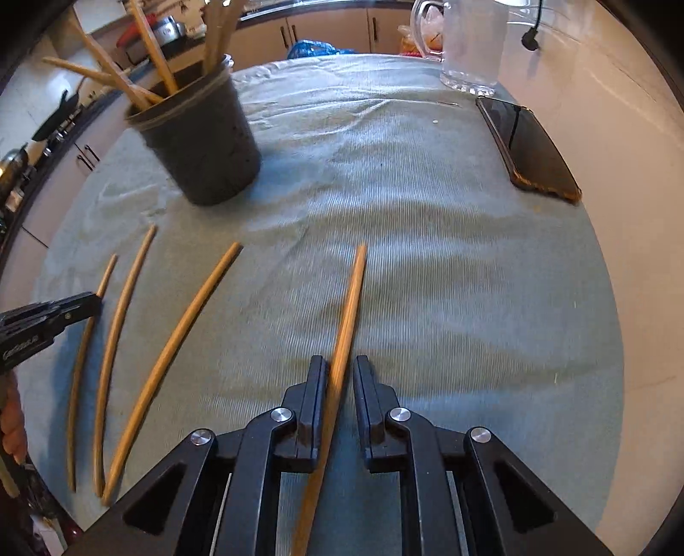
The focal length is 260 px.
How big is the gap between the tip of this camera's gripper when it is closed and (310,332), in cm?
2.4

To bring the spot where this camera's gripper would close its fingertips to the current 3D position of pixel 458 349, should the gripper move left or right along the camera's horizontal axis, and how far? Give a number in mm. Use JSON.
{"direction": "right", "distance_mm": 62}

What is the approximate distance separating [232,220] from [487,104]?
0.298 meters

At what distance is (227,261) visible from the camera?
0.516 ft

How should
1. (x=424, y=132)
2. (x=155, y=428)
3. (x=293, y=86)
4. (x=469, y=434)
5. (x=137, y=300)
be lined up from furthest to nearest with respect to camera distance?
(x=293, y=86)
(x=424, y=132)
(x=137, y=300)
(x=155, y=428)
(x=469, y=434)

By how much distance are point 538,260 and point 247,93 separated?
0.385m

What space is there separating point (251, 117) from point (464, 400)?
320 millimetres

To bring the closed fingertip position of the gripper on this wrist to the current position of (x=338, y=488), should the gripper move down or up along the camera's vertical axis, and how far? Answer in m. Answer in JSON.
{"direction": "down", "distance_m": 0.058}

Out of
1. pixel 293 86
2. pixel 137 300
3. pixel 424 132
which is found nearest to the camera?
pixel 137 300

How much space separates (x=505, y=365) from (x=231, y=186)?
8.53 inches

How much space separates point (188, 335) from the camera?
0.468 ft

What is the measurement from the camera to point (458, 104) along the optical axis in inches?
8.38

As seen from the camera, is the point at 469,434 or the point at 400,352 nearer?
the point at 469,434

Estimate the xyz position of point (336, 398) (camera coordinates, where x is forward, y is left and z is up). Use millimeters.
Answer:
(119, 0, -50)

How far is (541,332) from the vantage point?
0.120 metres

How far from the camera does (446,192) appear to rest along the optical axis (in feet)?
0.536

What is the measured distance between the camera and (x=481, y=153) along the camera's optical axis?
0.179 metres

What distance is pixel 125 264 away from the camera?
174mm

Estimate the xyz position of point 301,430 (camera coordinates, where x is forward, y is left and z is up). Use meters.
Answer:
(0.074, 0.011, -0.042)

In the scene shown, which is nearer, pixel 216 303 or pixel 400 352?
pixel 400 352

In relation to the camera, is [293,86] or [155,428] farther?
[293,86]

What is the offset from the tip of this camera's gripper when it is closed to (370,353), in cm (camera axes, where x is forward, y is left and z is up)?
(0.0, -1.5, 0.7)

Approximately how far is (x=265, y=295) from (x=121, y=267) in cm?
15.3

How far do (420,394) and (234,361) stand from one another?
10.0cm

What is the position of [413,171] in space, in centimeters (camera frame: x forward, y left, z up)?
(17.3, -5.6, 9.1)

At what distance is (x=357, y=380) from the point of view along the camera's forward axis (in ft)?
0.349

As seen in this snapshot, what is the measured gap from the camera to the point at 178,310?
15.0cm
